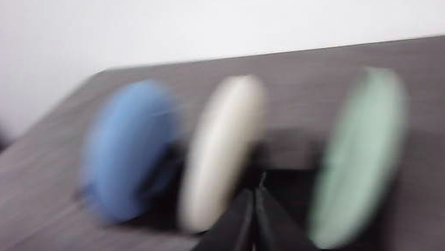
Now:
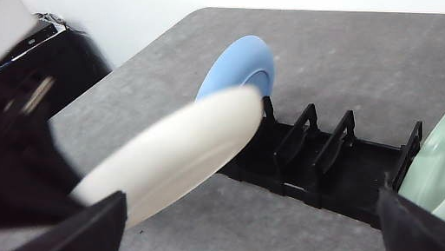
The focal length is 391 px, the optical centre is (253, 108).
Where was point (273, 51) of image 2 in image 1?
[178, 100]
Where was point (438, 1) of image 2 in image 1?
[324, 36]
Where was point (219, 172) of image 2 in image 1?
[131, 231]
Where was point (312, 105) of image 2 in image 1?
hidden
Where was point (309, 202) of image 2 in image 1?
hidden
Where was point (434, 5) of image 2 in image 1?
[321, 40]
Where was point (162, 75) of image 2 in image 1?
[65, 140]
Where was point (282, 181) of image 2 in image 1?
hidden
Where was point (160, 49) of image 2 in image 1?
[62, 114]
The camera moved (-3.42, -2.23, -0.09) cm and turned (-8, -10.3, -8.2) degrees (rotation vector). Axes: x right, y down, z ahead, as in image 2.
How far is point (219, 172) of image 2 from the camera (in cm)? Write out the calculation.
Same point in image 1: (131, 231)
Lens distortion: small
With the camera's turn undone = (131, 231) rotated by (8, 10.3, 8.2) degrees = (196, 157)
Shift in x = 196 − 219 = -23 px
Pixels from centre = 196 − 253 = -57 px
Depth = (focal length × move right − pixels from centre × move ahead) ÷ shift = (391 × (-3.42) − (-57) × (-0.09)) ÷ (-23) = (-1337.22 − 5.13) ÷ (-23) = -1342.35 ÷ (-23) = 58.4 cm
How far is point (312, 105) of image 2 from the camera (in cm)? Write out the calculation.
Same point in image 1: hidden, so can't triangulate
Depth ≈ 54.9 cm
